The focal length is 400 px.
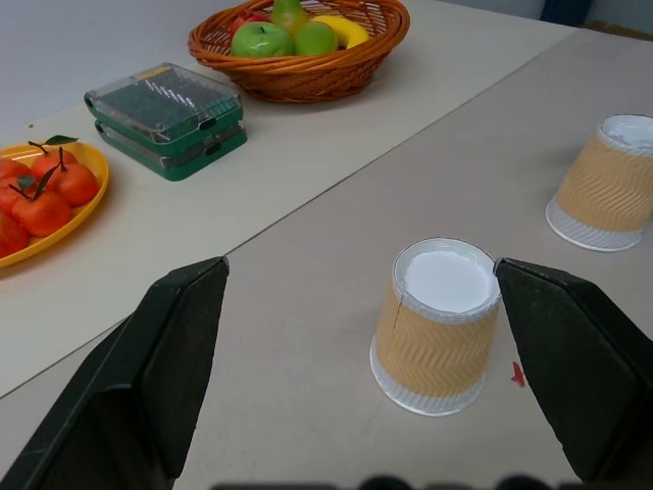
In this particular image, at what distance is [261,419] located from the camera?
0.756ft

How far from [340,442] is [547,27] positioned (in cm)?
73.5

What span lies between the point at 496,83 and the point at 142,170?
17.54 inches

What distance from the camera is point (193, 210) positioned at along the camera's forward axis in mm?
370

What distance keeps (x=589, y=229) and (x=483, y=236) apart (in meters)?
0.07

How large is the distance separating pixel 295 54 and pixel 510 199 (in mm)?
315

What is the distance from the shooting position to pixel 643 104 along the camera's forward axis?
45.4 cm

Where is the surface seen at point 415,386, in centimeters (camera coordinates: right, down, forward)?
(4.9, 7.4, 21.5)

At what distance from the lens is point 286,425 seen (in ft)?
0.74

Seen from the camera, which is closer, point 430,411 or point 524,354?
point 524,354

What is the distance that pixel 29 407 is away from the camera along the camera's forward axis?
0.24 metres

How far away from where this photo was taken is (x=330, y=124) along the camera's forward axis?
464 millimetres

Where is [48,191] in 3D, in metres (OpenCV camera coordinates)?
(-0.241, -0.050, 0.346)

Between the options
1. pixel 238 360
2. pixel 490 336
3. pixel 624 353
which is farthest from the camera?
pixel 238 360

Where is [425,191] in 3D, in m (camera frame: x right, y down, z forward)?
(0.092, -0.052, 0.369)

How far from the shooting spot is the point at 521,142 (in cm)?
41.6

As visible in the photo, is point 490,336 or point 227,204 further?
point 227,204

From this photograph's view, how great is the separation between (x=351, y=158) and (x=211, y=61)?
0.20m

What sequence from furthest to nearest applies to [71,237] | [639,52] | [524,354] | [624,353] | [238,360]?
[639,52] > [71,237] > [238,360] > [524,354] > [624,353]

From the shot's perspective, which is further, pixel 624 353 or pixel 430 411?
pixel 430 411

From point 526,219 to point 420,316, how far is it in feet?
0.66

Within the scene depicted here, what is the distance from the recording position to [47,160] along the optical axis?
381 mm

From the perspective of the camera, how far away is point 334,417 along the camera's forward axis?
229 mm
